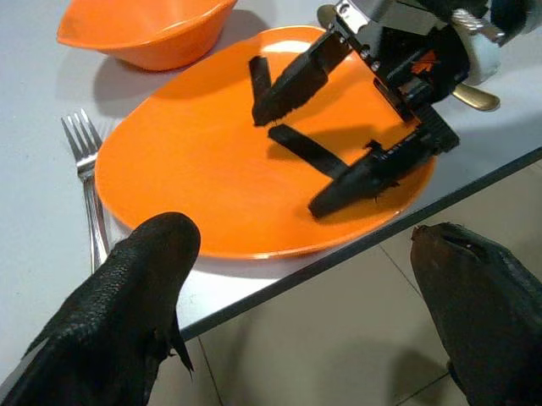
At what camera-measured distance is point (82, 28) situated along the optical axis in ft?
1.05

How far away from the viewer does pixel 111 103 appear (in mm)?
320

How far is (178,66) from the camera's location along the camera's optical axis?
1.059 feet

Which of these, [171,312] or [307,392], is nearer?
[171,312]

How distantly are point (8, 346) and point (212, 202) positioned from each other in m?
0.15

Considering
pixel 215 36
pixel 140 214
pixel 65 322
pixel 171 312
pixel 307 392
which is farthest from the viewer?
pixel 307 392

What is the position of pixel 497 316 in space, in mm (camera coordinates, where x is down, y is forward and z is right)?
(21, 65, 43)

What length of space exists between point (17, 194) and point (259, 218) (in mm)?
207

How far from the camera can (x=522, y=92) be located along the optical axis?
0.23m

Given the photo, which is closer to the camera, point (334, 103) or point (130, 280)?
point (130, 280)

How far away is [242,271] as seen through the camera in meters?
0.20

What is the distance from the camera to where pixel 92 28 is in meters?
0.33

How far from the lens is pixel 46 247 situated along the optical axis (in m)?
0.24

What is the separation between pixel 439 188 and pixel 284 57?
173 mm

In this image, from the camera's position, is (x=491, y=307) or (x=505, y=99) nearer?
(x=491, y=307)

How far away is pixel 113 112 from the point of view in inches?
12.26

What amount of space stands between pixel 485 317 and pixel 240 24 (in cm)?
37.1

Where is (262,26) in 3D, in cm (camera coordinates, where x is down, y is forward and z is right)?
(-18.3, 34.9, -1.1)

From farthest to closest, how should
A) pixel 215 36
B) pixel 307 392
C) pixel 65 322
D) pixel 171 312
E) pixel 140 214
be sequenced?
pixel 307 392 > pixel 215 36 > pixel 140 214 > pixel 171 312 > pixel 65 322

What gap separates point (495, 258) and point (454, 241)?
0.01 meters

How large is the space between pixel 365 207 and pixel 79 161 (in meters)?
0.22

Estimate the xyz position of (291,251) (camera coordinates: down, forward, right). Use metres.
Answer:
(0.026, 0.184, 0.010)

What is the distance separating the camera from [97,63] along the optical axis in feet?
1.20
